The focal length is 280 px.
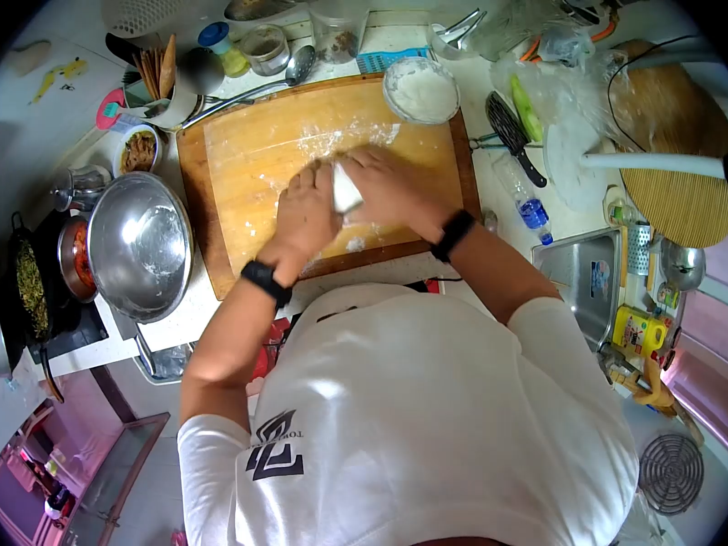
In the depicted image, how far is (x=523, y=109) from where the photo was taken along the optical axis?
1.557 ft

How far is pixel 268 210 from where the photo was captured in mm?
473

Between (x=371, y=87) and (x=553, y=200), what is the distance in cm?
50.1

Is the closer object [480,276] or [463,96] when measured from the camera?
[480,276]

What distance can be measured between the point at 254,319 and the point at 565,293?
111.2 centimetres

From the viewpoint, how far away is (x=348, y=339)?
10.02 inches

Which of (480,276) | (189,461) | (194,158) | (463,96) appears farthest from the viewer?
(463,96)

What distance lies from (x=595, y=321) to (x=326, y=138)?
1.098m

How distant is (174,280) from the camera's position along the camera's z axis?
518mm

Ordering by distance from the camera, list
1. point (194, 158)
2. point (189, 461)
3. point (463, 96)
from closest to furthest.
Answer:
1. point (189, 461)
2. point (194, 158)
3. point (463, 96)

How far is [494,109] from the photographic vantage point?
1.611ft

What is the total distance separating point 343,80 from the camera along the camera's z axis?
17.55 inches

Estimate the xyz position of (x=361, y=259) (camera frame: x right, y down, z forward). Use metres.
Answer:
(-0.004, -0.026, 0.543)

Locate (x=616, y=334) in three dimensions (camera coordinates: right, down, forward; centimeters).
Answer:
(95.2, 20.6, 71.0)

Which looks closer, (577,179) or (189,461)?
(189,461)

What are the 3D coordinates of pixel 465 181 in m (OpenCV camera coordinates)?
(0.200, -0.185, 0.512)

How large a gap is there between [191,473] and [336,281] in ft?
1.468

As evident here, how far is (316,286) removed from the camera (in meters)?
0.566

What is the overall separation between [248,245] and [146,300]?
0.983 ft

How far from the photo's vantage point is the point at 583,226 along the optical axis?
61.1 centimetres

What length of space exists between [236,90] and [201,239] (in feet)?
1.048

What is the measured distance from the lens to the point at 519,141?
0.516 meters
